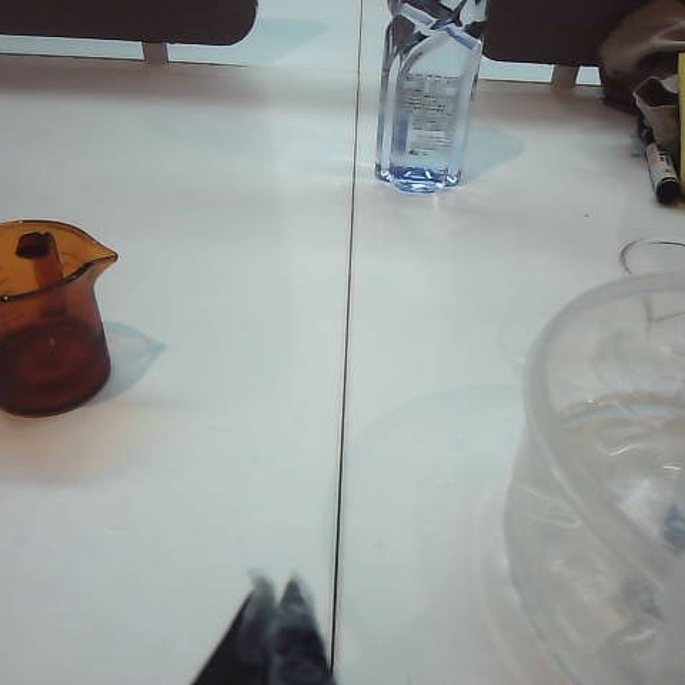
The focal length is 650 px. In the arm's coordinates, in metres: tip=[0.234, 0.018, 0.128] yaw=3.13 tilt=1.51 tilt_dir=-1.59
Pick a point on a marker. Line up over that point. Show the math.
Marker: pixel (664, 177)
Going straight down, the gripper lands: below the image
Error right in the image ≈ 0.219 m
Error up in the image ≈ 0.364 m
Image right, in the arm's axes = (cos(yaw), sin(yaw)) = (cos(3.13), sin(3.13)) = (-1.000, 0.012)
Image up, in the arm's axes = (-sin(yaw), cos(yaw)) = (-0.012, -1.000)
Move = error right × image right + error up × image up = 0.219 × (-1.000, 0.012) + 0.364 × (-0.012, -1.000) = (-0.223, -0.361) m
New position = tip + move = (0.234, 0.018) + (-0.223, -0.361) = (0.011, -0.343) m
Length of the move = √((-0.223)² + (-0.361)²) = 0.424 m
Lined up before the move (within 0.02 m)? 0.424 ≥ 0.02, so no
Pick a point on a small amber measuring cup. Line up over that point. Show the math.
Small amber measuring cup: pixel (16, 278)
Going straight down, the gripper lands: below the image
Error right in the image ≈ -0.127 m
Error up in the image ≈ 0.176 m
Image right, in the arm's axes = (cos(yaw), sin(yaw)) = (cos(3.13), sin(3.13)) = (-1.000, 0.012)
Image up, in the arm's axes = (-sin(yaw), cos(yaw)) = (-0.012, -1.000)
Move = error right × image right + error up × image up = -0.127 × (-1.000, 0.012) + 0.176 × (-0.012, -1.000) = (0.125, -0.178) m
New position = tip + move = (0.234, 0.018) + (0.125, -0.178) = (0.359, -0.160) m
Length of the move = √(0.125² + (-0.178)²) = 0.218 m
Lined up before the move (within 0.02 m)? 0.218 ≥ 0.02, so no
